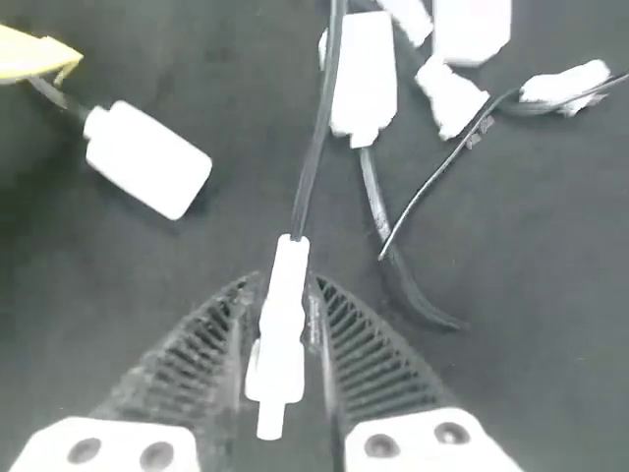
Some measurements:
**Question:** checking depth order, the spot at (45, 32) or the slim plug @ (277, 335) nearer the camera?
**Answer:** slim plug @ (277, 335)

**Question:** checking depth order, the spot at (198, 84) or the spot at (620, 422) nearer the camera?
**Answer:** spot at (198, 84)

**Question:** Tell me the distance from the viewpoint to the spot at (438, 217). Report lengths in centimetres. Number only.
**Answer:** 25.6

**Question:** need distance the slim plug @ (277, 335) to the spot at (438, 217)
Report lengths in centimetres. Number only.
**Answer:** 16.1

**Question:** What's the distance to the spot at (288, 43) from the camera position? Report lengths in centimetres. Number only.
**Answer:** 23.2

